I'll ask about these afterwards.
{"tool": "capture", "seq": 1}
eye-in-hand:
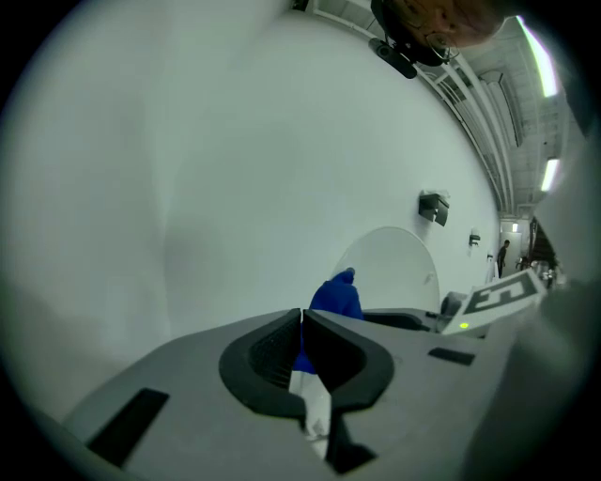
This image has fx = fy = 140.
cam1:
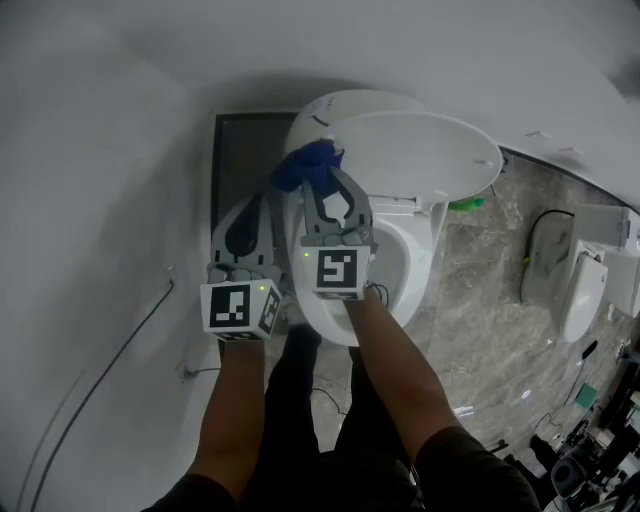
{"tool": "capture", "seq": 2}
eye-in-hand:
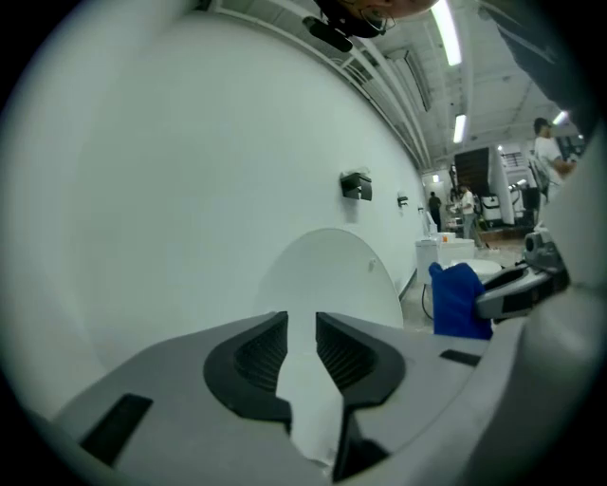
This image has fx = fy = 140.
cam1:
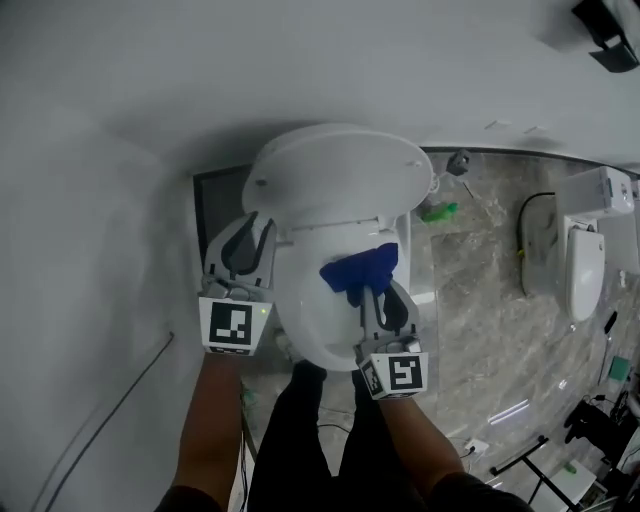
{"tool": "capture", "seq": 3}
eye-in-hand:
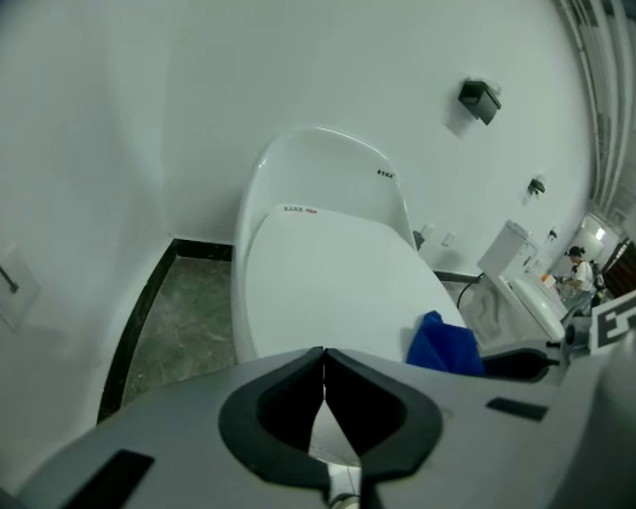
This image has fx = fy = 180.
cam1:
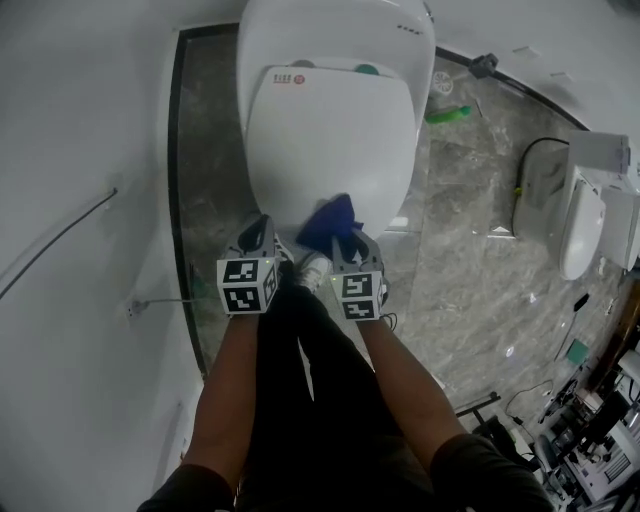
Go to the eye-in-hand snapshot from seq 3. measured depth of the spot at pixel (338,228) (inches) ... 13.5
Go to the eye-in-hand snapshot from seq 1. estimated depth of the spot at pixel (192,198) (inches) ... 14.3
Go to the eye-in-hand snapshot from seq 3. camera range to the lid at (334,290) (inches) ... 9.4
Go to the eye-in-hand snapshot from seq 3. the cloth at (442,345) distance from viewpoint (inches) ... 5.7
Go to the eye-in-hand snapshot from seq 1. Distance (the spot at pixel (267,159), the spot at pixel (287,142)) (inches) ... 3.8
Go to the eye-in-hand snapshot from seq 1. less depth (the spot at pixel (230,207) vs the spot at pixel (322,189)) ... spot at pixel (230,207)
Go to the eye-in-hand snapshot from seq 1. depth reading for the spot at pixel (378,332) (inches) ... 2.6
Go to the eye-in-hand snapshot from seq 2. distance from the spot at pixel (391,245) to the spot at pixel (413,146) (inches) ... 133.2
